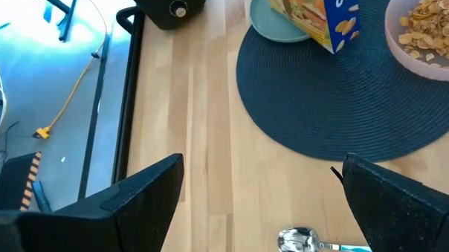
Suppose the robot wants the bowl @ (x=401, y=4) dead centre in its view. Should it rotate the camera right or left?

Right

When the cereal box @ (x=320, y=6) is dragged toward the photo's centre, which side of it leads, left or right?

Left

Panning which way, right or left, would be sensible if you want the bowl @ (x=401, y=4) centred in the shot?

Right

